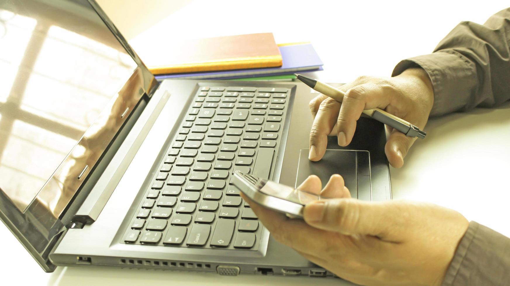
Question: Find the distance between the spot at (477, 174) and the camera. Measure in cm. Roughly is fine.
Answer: 62 centimeters.

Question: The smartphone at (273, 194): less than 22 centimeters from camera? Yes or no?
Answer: No.

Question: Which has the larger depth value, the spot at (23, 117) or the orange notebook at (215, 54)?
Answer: The orange notebook at (215, 54).

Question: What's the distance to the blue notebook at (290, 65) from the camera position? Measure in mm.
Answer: 821 millimeters.

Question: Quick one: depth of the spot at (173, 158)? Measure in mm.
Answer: 652 millimeters.

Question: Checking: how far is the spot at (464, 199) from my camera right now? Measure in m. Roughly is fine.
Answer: 0.60 meters.

